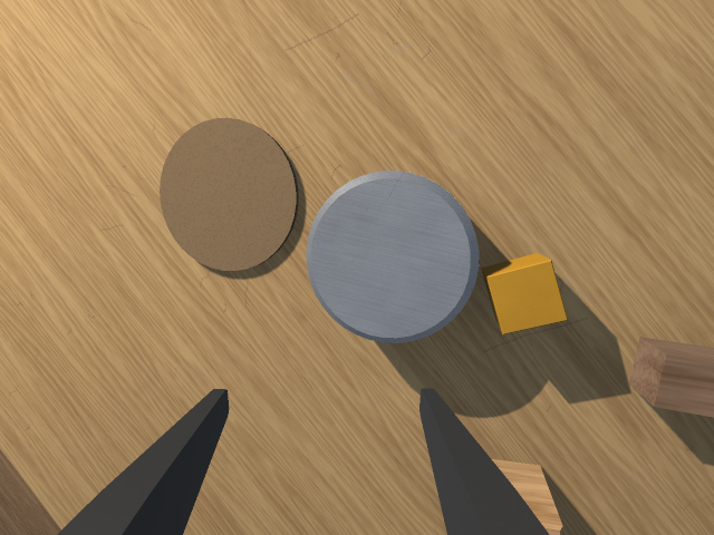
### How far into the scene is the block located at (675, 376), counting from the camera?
It's 17.5cm away.

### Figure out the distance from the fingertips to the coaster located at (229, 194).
16.3cm.

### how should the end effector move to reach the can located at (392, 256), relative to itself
2.8cm to the right, 2.1cm up and 8.4cm forward in the gripper frame.

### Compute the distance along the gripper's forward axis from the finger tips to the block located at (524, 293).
Still 7.4cm.

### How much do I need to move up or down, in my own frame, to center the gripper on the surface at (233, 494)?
15.7cm down in the tool frame.

